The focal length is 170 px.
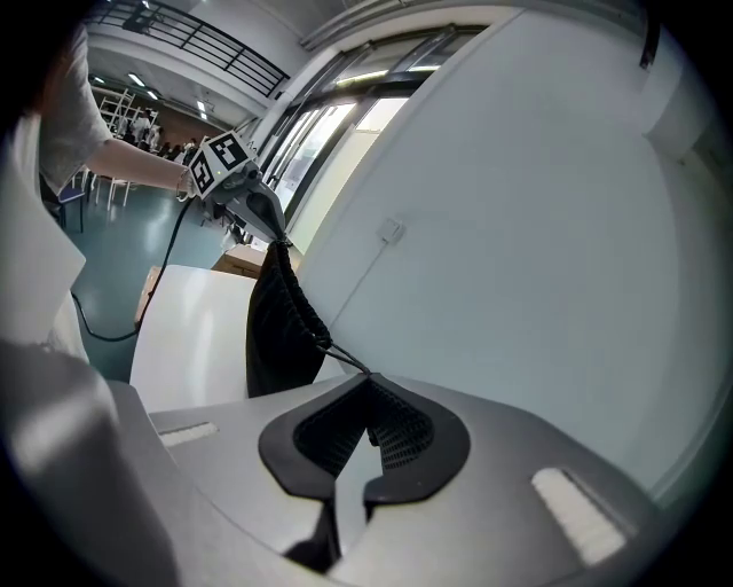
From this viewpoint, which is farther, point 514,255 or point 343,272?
point 343,272

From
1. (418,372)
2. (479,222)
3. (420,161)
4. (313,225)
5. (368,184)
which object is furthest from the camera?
(313,225)

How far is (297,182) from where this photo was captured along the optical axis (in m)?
1.71

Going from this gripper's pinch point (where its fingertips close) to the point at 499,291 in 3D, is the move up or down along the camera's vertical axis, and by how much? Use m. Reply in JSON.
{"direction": "up", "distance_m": 0.039}

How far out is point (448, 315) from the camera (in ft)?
1.74

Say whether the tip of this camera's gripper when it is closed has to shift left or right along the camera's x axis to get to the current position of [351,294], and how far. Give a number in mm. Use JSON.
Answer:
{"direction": "left", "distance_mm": 60}

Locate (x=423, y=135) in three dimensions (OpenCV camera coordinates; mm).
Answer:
(262, -697, 622)

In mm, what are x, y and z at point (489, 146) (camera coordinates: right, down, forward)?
(476, -545, 467)

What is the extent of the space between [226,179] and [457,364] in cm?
72.1

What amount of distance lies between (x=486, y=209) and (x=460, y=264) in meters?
0.21

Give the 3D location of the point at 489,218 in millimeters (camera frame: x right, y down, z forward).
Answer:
(408, -228, 479)

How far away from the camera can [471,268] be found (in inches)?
19.89

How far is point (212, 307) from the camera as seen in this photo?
46.4 cm

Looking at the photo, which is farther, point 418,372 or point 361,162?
point 361,162

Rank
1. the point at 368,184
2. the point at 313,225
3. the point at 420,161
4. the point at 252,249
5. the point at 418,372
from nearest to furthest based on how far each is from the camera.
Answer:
the point at 418,372 < the point at 420,161 < the point at 368,184 < the point at 252,249 < the point at 313,225

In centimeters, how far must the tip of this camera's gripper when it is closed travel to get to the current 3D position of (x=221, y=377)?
43.6

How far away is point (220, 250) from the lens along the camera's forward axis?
209.8cm

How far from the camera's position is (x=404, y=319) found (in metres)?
0.61

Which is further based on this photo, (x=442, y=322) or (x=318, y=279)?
(x=318, y=279)

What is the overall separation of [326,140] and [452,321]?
2007 millimetres

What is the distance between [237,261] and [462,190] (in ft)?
3.44

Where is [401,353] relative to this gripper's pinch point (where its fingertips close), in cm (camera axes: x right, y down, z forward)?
(13.6, 19.0, 49.6)

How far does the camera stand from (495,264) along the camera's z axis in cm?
46.5

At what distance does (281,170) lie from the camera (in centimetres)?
195.5

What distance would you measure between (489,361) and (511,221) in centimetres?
45.0

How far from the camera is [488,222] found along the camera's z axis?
0.48 meters

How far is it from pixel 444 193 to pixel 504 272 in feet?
1.16
